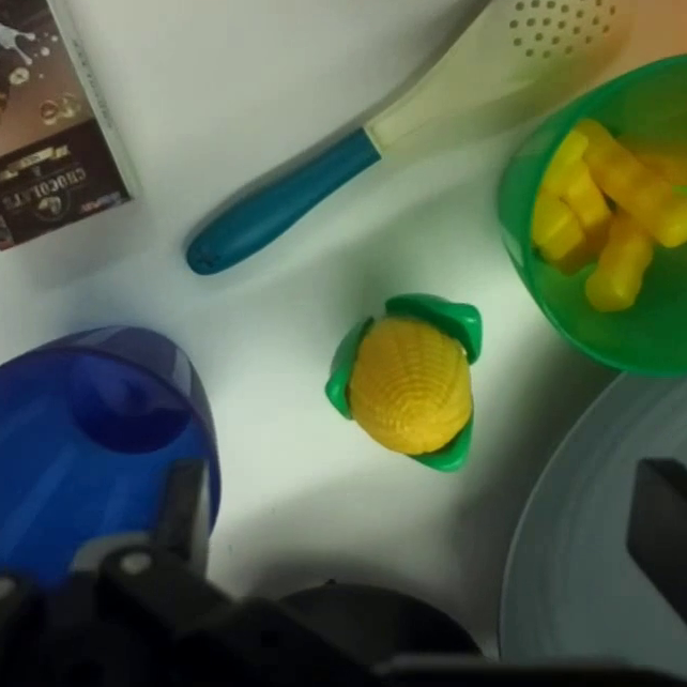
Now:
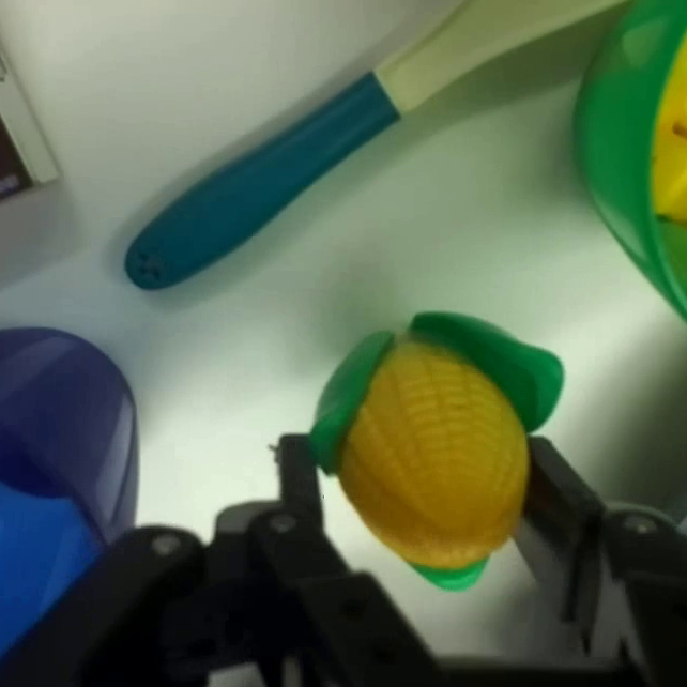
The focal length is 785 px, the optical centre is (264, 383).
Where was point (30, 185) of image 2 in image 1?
[128, 199]
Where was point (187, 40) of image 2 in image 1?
[236, 102]
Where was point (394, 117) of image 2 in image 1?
[376, 158]
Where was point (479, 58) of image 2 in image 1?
[434, 122]
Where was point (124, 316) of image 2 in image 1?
[181, 294]
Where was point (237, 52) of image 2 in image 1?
[270, 112]
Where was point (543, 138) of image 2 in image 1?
[477, 175]
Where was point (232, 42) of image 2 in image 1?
[267, 105]
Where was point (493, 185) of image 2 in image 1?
[444, 207]
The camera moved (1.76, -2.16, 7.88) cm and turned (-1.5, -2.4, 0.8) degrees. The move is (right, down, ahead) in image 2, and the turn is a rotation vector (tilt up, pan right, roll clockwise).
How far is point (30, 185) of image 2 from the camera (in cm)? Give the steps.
Match in image 1: (128, 199)
Lens distortion: small
Corrected for the turn = (128, 199) rotated by (1.5, 2.4, -0.8) degrees = (158, 180)
Shift in x = 158 - 30 = 128 px
Pixels from centre = 158 - 264 = -106 px
Depth = (focal length · move right - pixels from centre · move ahead) / shift = (785 · 1.76 - (-106) · 7.88) / 128 = (1381.6 - (-835.28)) / 128 = 2216.88 / 128 = 17.3 cm
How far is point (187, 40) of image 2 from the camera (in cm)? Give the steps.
Match in image 1: (236, 102)
Lens distortion: small
Corrected for the turn = (236, 102) rotated by (1.5, 2.4, -0.8) degrees = (265, 79)
Shift in x = 265 - 187 = 78 px
Pixels from centre = 265 - 264 = 1 px
Depth = (focal length · move right - pixels from centre · move ahead) / shift = (785 · 1.76 - 1 · 7.88) / 78 = (1381.6 - 7.88) / 78 = 1373.72 / 78 = 17.6 cm
